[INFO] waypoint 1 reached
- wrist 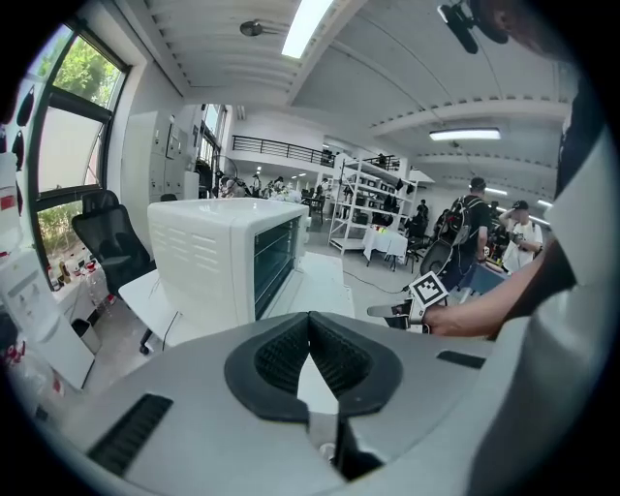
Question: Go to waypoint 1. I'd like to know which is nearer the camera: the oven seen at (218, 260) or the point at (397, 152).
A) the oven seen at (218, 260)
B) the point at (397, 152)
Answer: A)

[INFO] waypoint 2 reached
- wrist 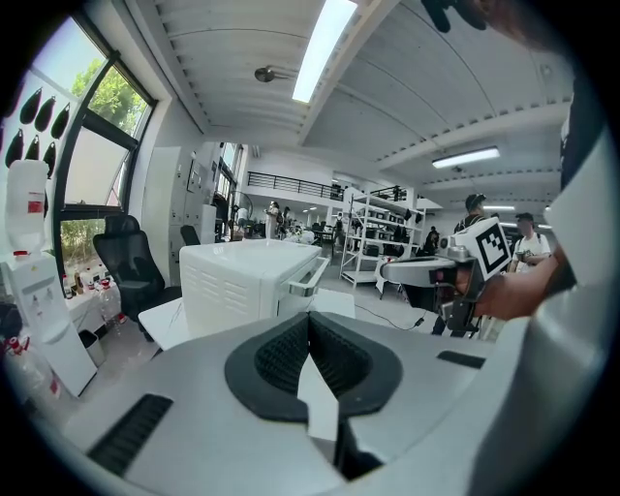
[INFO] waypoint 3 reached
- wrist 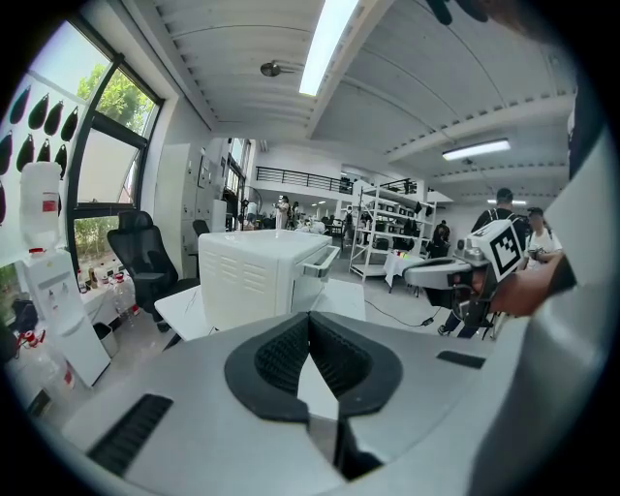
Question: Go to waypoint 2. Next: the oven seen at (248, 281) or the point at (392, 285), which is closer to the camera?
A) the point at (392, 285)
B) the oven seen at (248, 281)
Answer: B)

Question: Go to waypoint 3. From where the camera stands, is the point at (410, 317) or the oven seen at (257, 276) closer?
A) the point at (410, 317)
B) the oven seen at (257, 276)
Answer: B)

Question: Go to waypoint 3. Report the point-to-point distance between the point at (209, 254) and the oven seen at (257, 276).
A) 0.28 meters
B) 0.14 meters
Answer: B)

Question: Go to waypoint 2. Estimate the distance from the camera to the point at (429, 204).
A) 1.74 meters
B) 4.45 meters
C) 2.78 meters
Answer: B)

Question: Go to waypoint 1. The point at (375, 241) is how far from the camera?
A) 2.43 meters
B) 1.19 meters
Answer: A)

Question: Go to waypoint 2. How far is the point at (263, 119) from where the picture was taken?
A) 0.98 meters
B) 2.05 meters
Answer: B)

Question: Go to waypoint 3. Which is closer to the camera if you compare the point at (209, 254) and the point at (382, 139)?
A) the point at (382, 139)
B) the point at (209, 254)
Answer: B)

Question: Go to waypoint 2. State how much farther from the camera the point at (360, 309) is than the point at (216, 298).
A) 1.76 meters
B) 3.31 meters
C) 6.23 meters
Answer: A)

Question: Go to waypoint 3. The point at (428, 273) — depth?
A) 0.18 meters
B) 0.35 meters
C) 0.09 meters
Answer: A)

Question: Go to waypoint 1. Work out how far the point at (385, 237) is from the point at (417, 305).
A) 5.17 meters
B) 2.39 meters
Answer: B)

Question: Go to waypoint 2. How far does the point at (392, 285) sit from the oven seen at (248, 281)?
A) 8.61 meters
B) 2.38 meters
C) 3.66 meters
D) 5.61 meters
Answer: C)

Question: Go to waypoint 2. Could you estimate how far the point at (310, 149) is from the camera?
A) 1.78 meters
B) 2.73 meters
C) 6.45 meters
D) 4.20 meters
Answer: B)

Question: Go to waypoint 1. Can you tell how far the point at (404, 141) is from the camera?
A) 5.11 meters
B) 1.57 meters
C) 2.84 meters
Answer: C)

